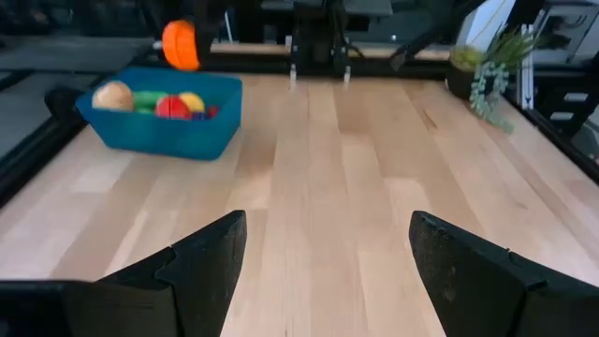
Give me the width of the small round pink-red toy fruit at (x=171, y=108), please.
0.036 meters.

Give me the depth of the blue tupperware.
0.371 meters.

Determine the distance from the orange ribbed toy pumpkin at (x=178, y=34) to the blue tupperware at (x=194, y=139).
0.123 meters.

